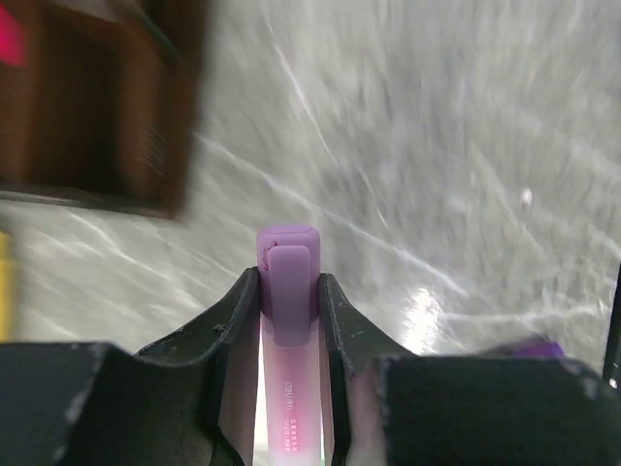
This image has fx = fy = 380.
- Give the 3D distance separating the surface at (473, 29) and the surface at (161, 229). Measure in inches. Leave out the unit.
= 10.7
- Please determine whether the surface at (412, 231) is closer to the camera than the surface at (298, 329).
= Nope.
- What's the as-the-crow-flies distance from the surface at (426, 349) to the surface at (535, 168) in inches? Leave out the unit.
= 6.0
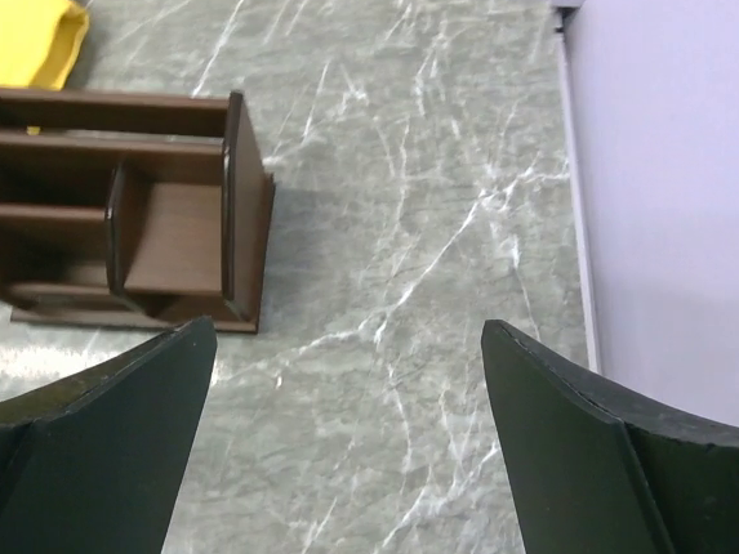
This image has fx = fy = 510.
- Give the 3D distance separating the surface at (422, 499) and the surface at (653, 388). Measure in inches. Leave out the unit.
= 7.9
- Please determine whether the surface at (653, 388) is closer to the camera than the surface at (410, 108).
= Yep.
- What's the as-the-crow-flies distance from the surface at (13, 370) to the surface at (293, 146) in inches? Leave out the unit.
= 11.9
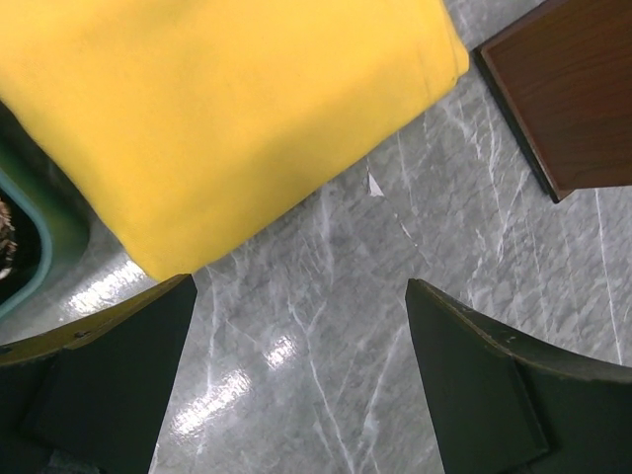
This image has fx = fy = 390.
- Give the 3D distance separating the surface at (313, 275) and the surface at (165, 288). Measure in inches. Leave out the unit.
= 6.9
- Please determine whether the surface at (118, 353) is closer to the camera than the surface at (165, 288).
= Yep.
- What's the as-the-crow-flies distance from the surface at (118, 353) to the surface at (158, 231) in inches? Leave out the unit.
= 5.9
